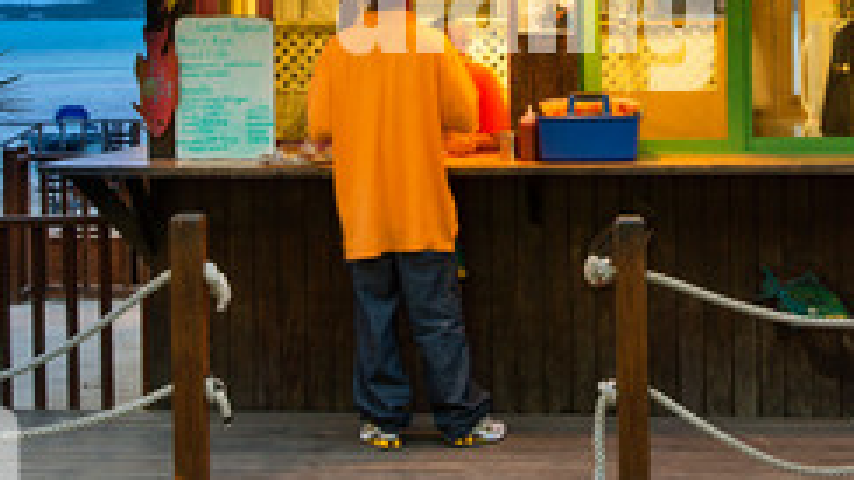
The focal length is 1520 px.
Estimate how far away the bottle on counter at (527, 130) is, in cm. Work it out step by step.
Edge pixels: (527, 105), (528, 162)
Physical span ≈ 24.8 cm
Span in pixels = √((528 − 527)² + (162 − 105)²) = 57 px
Distance from the camera = focal length × physical span / span in pixels = 1520 × 24.8 / 57 = 661.3 cm
